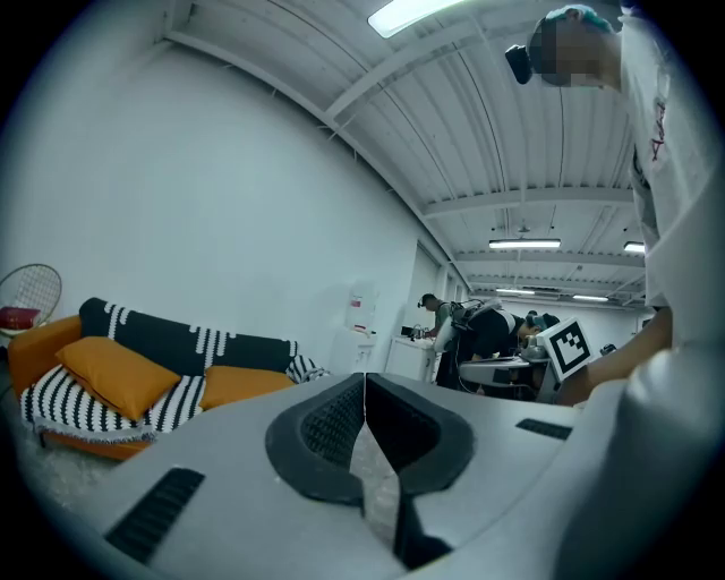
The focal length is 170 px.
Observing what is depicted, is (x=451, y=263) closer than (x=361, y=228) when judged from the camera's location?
No

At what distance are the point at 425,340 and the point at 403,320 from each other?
1.547ft

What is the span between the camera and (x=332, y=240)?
1627 mm

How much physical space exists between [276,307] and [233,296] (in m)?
0.34

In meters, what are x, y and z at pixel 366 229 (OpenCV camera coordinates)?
(0.008, -0.696, 1.966)

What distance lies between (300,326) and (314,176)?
141.1cm

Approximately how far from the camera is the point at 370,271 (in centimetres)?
205.2

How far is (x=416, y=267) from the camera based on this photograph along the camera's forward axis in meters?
3.26

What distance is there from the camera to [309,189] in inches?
55.70

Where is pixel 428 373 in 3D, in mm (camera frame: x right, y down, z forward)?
(936, 1271, 2314)

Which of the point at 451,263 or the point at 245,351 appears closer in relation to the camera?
the point at 245,351

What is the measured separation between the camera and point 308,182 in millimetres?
1400

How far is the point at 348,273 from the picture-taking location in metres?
1.79

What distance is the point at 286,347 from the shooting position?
4.106ft

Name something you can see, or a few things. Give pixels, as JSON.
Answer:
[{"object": "ribbed industrial ceiling", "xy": [499, 124]}]

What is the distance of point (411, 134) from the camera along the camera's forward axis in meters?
1.47

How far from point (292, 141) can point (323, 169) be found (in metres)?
0.41

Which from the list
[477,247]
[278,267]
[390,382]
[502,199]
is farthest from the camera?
[477,247]
